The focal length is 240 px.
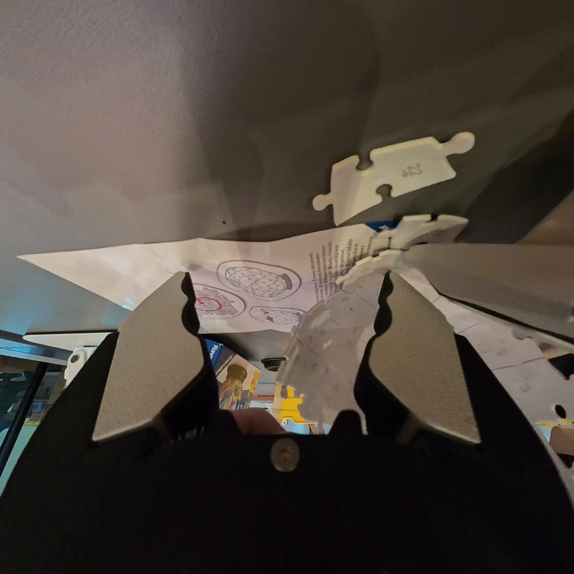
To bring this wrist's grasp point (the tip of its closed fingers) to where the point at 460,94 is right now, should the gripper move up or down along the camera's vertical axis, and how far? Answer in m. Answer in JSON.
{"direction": "up", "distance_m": 0.037}

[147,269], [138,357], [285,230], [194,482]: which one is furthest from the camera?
[147,269]

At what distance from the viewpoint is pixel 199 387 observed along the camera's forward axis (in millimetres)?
67

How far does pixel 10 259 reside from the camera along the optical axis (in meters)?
0.132

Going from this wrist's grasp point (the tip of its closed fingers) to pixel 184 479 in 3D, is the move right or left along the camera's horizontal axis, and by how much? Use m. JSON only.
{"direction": "left", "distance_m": 0.020}

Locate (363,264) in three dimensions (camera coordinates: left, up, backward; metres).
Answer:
(-0.039, 0.012, -0.124)

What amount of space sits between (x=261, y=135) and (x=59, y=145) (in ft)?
0.202

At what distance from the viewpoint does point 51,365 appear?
3947 millimetres

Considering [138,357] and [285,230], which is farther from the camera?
[285,230]

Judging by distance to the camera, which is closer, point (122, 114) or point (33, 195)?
point (122, 114)

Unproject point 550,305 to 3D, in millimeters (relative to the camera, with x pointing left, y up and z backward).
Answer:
(-57, -4, -52)

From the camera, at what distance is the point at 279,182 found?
8.4 centimetres

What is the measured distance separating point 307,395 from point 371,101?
124mm

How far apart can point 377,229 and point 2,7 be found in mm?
115

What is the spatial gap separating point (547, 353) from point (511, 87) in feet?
0.470

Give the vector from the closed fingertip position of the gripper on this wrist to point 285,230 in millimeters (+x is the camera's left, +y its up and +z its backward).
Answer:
(1, 15, 37)

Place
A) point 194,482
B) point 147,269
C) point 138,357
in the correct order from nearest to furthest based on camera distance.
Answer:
1. point 194,482
2. point 138,357
3. point 147,269

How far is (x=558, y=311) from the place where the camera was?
0.051 metres

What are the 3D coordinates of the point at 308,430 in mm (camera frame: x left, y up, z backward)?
(-143, -975, -1635)

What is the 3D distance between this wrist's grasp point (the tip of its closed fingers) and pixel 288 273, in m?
0.004

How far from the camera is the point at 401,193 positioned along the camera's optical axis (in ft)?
0.281

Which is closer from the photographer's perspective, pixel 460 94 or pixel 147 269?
pixel 460 94

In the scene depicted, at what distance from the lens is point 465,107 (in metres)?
0.062

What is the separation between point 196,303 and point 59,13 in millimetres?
154

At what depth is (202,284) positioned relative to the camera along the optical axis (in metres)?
0.155

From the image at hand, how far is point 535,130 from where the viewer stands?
0.067 m

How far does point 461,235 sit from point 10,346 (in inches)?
21.08
